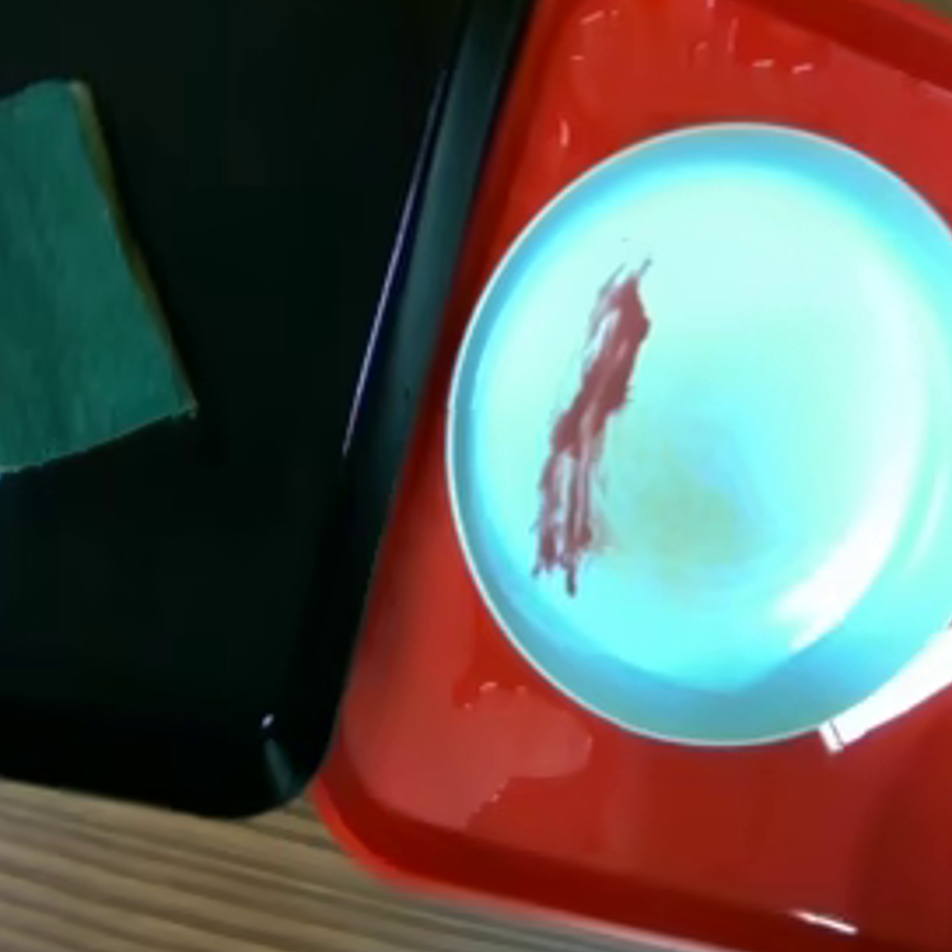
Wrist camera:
Operator: Is the 0.44 m finger gap too small to fit the white plate @ column 789, row 435? Reply YES or NO.
Robot: NO
Operator: If the robot picked up the red tray @ column 764, row 855, which way would it have to carry it in the image to reach the white plate @ column 789, row 435, down or up?
Robot: Up
Operator: left or right: which way must the white plate @ column 789, row 435 shift to be centred horizontally in the frame?
Robot: Left
